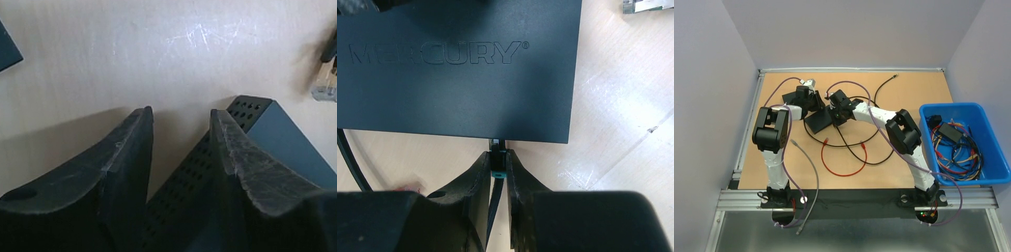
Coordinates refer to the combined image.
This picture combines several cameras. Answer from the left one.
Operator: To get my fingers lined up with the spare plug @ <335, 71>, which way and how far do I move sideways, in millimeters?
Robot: 67 mm right
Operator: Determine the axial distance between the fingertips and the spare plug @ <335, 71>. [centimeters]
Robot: approx. 3.2 cm
